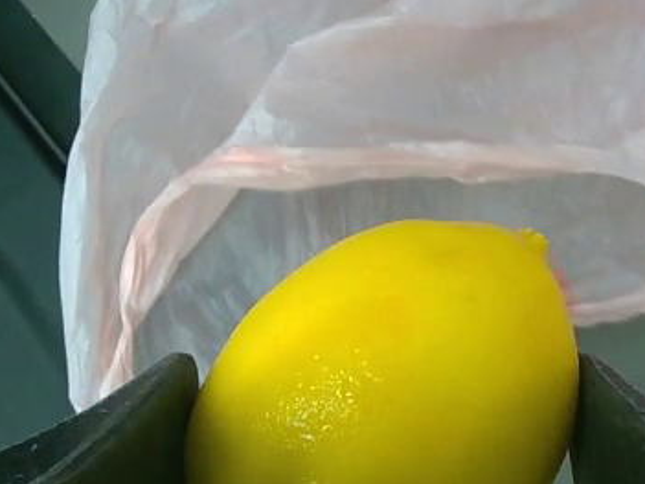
Q: What's the distance between the spot at (81, 396) and the spot at (489, 288)? Use centimeters. Return JSON.
A: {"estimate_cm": 18.6}
Q: the spot at (489, 288) or the spot at (81, 396) nearer to camera
Return JSON.
A: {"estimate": "spot at (489, 288)"}
Q: camera to the spot at (350, 387) distance pls
Use centimeters. Return JSON.
A: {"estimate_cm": 11.2}
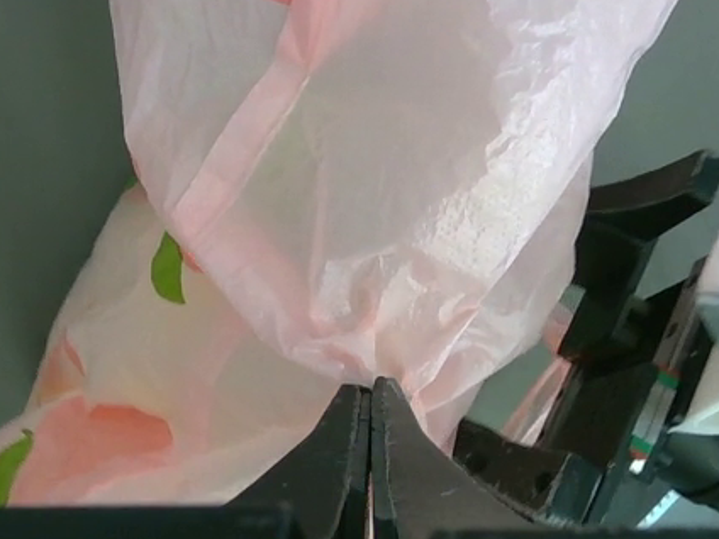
Q: What's the distance between the spot at (395, 366) and the spot at (60, 197)? Use centimeters. Return JSON.
A: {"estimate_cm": 22.4}
Q: the spot at (323, 500) or the spot at (60, 197) nearer to camera
Return JSON.
A: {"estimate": "spot at (323, 500)"}
Q: camera to the spot at (216, 185) distance pls
Use centimeters. Return JSON.
A: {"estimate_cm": 15.4}
